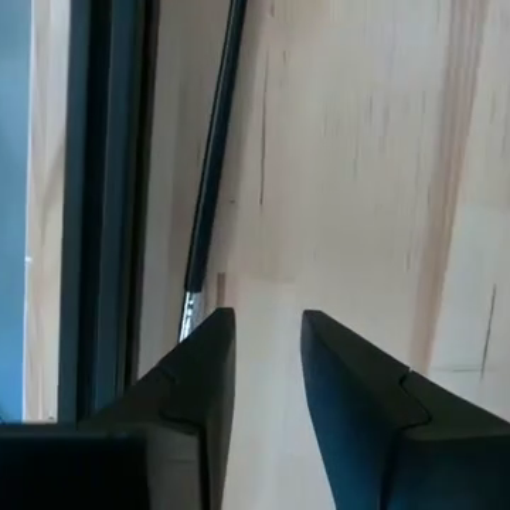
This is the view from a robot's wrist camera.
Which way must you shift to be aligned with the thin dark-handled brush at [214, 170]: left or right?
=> Left
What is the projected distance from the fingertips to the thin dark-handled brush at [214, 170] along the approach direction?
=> Around 4.4 cm
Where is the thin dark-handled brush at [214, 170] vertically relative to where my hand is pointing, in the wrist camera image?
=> 3.3 cm up
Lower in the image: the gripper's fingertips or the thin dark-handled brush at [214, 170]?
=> The gripper's fingertips
